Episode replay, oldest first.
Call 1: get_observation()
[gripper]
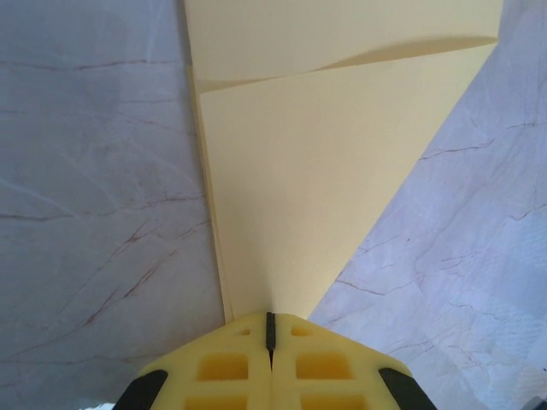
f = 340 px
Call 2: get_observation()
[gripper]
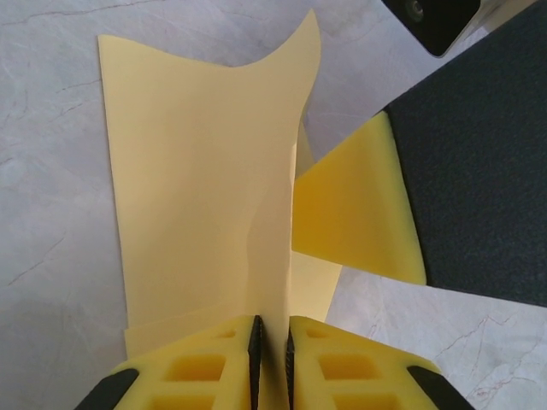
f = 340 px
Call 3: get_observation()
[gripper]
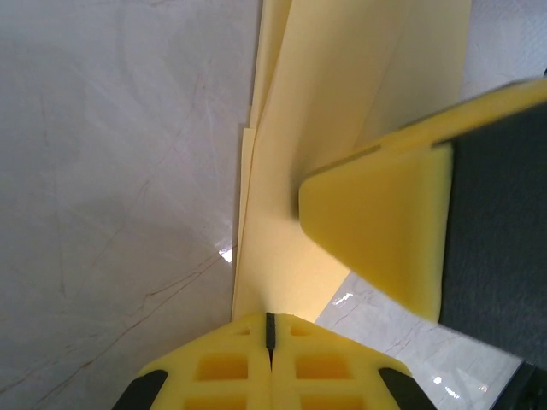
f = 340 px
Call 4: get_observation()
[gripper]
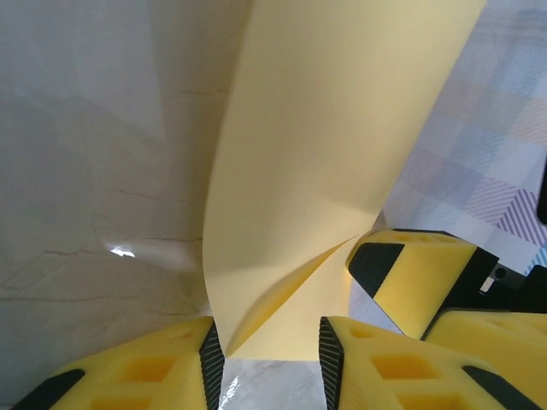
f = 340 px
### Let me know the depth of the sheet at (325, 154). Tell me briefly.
Estimated at 10.0 cm.

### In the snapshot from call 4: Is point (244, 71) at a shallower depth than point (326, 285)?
Yep

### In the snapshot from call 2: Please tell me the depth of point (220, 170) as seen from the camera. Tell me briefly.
Maybe 13.1 cm.

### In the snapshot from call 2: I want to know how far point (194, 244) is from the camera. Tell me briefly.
11.6 cm from the camera.

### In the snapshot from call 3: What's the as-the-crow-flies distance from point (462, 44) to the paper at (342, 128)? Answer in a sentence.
The distance is about 7.4 cm.

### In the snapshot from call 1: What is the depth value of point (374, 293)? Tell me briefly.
Somewhere near 12.1 cm.

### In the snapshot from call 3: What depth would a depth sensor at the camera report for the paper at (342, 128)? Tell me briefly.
Close to 9.6 cm.

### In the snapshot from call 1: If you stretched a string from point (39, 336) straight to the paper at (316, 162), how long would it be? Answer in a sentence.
It comes to 6.9 cm.

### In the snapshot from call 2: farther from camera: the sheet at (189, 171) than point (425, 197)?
Yep

